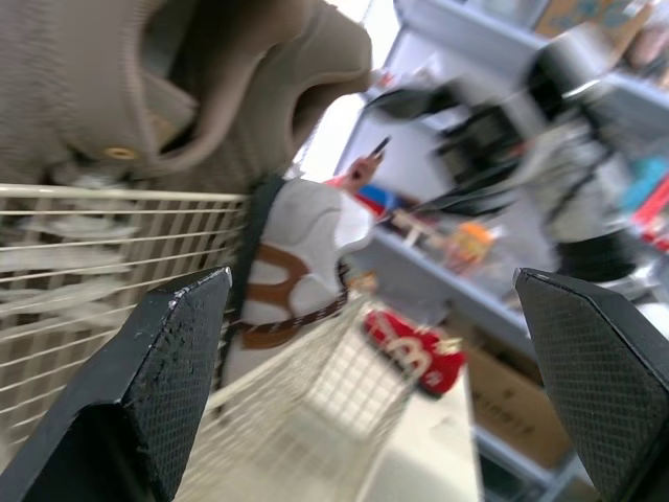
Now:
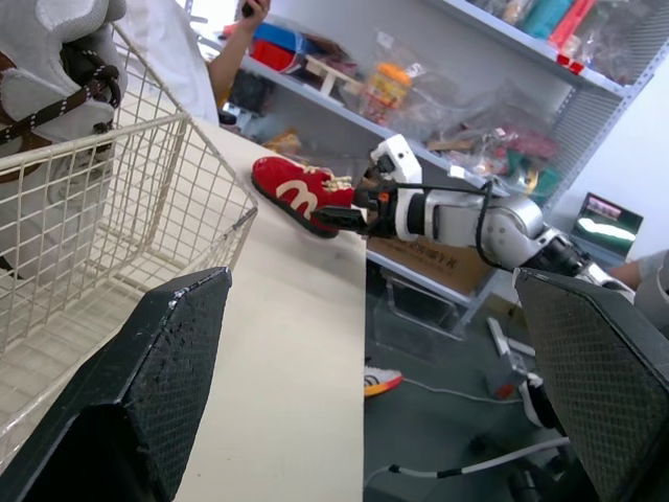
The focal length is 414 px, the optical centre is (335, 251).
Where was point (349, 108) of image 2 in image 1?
[429, 260]
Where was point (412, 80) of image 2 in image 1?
[493, 240]
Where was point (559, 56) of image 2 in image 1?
[643, 235]
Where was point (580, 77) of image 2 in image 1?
[668, 255]
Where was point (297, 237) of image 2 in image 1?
[406, 397]
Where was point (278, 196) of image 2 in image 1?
[389, 350]
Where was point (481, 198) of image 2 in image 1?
hidden
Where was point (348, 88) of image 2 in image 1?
[431, 242]
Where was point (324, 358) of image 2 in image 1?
out of view
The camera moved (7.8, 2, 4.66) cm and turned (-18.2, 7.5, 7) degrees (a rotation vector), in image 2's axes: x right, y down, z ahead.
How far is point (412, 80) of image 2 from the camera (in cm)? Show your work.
Same point in image 1: (493, 240)
Lens distortion: small
Without the rotation = (493, 240) rotated by (18.2, -7.5, -7) degrees = (431, 89)
Disparity in x = 431 - 412 = 19 px
Pixels from centre = 431 - 335 = 96 px
Depth = (focal length * move right - pixels from centre * move ahead) / disparity = (414 * 7.8 - 96 * 4.66) / 19 = (3229.2 - 447.36) / 19 = 2781.84 / 19 = 146.4 cm
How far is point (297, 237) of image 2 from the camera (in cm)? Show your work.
Same point in image 1: (406, 397)
Lens distortion: small
Without the rotation = (406, 397) rotated by (18.2, -7.5, -7) degrees = (357, 253)
Disparity in x = 357 - 297 = 60 px
Pixels from centre = 357 - 335 = 22 px
Depth = (focal length * move right - pixels from centre * move ahead) / disparity = (414 * 7.8 - 22 * 4.66) / 60 = (3229.2 - 102.52) / 60 = 3126.68 / 60 = 52.1 cm
